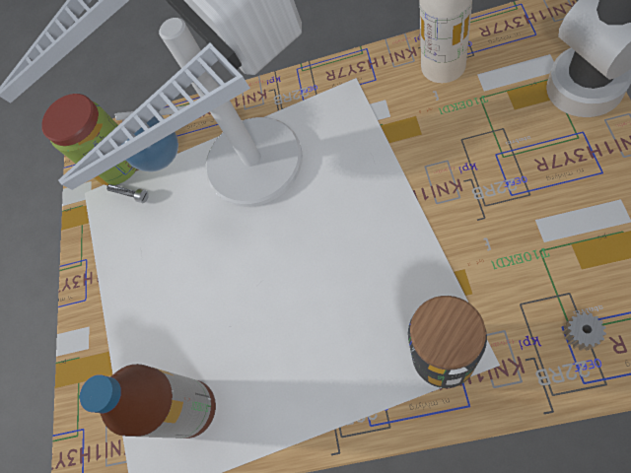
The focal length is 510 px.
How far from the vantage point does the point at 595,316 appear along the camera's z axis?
0.512 metres

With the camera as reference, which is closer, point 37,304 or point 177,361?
point 177,361

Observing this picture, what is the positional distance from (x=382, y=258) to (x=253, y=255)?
162 millimetres

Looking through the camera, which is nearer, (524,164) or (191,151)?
(524,164)

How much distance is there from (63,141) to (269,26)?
0.454m

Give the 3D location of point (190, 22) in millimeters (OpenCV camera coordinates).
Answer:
(-69, -118, 278)

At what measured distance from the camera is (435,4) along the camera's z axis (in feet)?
1.860

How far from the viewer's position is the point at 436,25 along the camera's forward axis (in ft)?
1.948

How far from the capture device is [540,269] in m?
0.564

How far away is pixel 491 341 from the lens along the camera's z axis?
1.791 ft

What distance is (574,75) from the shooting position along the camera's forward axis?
599 millimetres

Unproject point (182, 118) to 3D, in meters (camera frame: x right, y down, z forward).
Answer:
(-0.071, -0.063, 0.270)

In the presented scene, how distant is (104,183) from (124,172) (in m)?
0.039

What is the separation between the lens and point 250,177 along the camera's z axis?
0.672 metres

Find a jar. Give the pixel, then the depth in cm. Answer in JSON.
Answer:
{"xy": [447, 340], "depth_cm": 42.2}

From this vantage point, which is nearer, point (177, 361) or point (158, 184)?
point (177, 361)

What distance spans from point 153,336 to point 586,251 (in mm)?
518

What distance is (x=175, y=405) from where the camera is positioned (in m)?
0.486

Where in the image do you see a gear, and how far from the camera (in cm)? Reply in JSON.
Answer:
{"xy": [590, 333], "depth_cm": 50.7}

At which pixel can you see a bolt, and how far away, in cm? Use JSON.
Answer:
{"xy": [136, 194], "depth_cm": 69.4}
